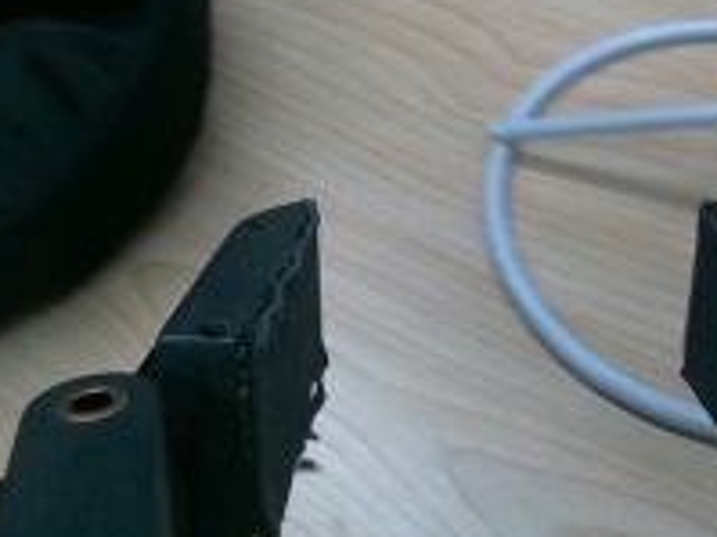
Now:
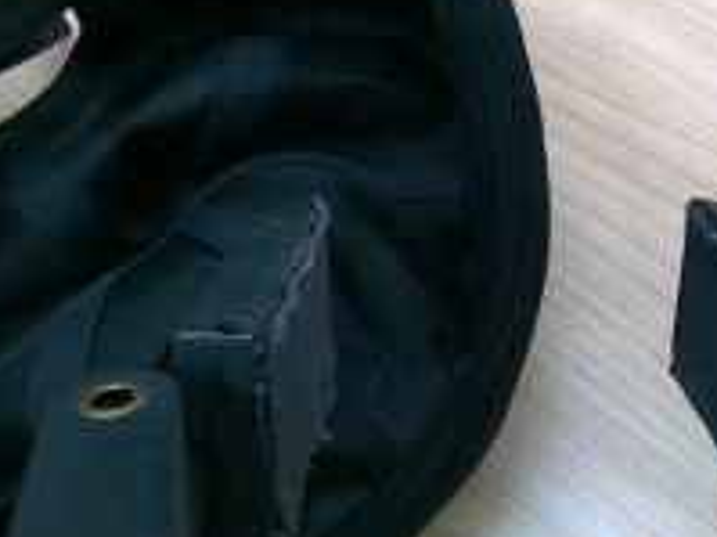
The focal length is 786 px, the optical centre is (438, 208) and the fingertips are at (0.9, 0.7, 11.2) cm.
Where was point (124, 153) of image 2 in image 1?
out of view
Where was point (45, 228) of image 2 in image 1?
out of view
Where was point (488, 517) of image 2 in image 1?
[182, 249]
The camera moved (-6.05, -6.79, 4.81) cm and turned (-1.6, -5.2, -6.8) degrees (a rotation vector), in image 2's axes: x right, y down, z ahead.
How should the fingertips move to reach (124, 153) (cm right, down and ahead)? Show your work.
Match in image 1: out of view, so can't triangulate
Estimated depth ≈ 20.9 cm
Right of the camera = (x − centre x) × depth ÷ focal length = (124 − 438) × 20.9 ÷ 786 = -8.3 cm
Down from the camera = (y − centre y) × depth ÷ focal length = (153 − 208) × 20.9 ÷ 786 = -1.5 cm
From the fingertips = (right, down, depth) − fingertips = (-8.3, -1.5, 20.9) − (0.9, 0.7, 11.2) = (-9.2, -2.2, 9.7) cm
Between the fingers? no
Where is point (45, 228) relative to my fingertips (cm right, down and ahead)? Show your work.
Match in image 1: out of view, so can't triangulate
Estimated depth ≈ 20.1 cm
Right of the camera = (x − centre x) × depth ÷ focal length = (45 − 438) × 20.1 ÷ 786 = -10.1 cm
Down from the camera = (y − centre y) × depth ÷ focal length = (228 − 208) × 20.1 ÷ 786 = 0.5 cm
From the fingertips = (right, down, depth) − fingertips = (-10.1, 0.5, 20.1) − (0.9, 0.7, 11.2) = (-11.0, -0.2, 8.9) cm
Between the fingers? no
